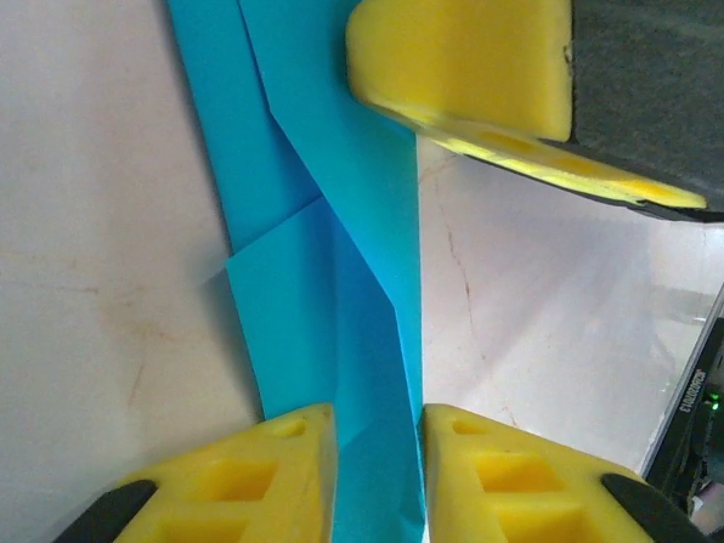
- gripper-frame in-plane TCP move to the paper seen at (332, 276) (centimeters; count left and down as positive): 0.8, -2.9
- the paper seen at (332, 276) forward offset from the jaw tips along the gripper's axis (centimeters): 0.9
